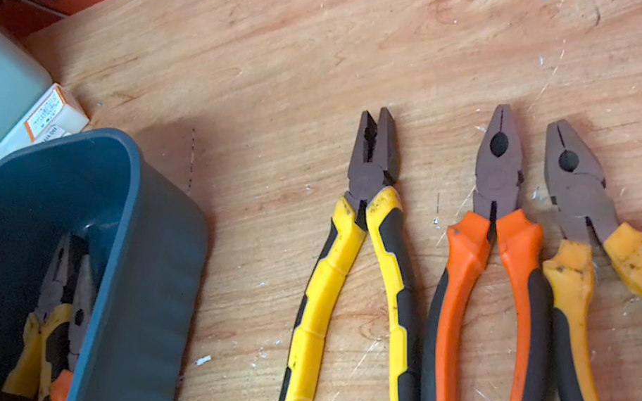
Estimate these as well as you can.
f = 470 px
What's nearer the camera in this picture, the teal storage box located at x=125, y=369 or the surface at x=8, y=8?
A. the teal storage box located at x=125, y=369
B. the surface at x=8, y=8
A. the teal storage box located at x=125, y=369
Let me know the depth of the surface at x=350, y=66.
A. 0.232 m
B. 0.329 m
B. 0.329 m
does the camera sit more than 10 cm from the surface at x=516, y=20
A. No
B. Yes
B. Yes
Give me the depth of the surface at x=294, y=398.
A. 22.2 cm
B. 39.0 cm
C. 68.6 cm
A. 22.2 cm
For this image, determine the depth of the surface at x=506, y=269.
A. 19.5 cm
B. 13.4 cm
A. 19.5 cm
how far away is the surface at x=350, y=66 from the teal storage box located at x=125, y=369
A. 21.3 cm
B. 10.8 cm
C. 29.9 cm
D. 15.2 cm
A. 21.3 cm
